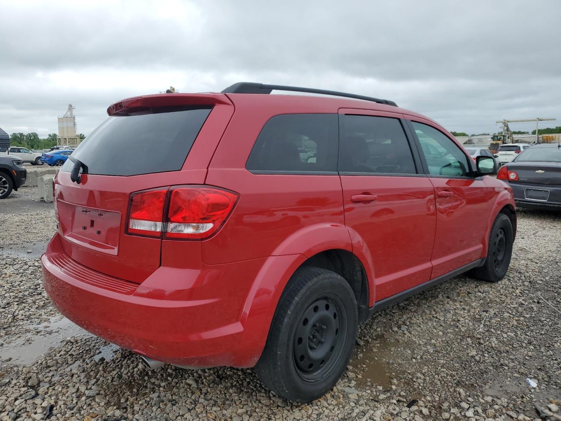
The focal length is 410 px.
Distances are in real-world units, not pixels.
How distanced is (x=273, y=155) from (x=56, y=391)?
1.90 meters

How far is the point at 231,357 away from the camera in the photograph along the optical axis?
2002 mm

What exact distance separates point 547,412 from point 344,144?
1921mm

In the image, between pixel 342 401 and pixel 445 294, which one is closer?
pixel 342 401

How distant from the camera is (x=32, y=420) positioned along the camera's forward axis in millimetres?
2219

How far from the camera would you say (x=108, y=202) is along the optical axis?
2.04m

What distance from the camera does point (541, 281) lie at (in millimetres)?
4461

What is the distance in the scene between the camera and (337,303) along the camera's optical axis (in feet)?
8.05

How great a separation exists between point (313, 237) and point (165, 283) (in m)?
0.79

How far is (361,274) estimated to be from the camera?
2637mm

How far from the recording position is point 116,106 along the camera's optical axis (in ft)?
8.29

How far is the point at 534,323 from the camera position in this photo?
347cm

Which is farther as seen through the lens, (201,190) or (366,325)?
(366,325)

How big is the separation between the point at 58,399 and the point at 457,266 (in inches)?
125

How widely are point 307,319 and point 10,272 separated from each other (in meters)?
3.94

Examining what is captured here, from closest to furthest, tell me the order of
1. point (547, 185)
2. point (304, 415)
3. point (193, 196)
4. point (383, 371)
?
1. point (193, 196)
2. point (304, 415)
3. point (383, 371)
4. point (547, 185)

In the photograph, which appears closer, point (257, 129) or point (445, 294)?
point (257, 129)

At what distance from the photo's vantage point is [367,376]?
2695 mm

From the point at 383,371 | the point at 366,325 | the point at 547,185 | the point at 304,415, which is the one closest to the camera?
the point at 304,415

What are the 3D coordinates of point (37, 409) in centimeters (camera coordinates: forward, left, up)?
(231, 135, -111)

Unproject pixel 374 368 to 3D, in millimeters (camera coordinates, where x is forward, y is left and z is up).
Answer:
(2785, -632, -1059)

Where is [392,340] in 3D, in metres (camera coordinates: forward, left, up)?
(3.18, -0.86, -0.99)

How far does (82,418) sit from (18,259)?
370 cm
